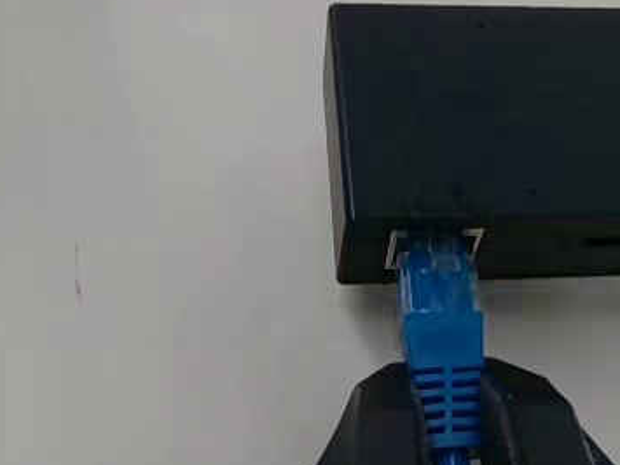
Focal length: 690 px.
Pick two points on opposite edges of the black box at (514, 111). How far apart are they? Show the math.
True size ≈ 4.4 cm
Edge pixels: (511, 7), (521, 277)
Apparent size = √((521 - 511)² + (277 - 7)²) = 270 px
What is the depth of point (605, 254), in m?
0.10
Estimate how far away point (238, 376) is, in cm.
11.8
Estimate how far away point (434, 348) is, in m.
0.09
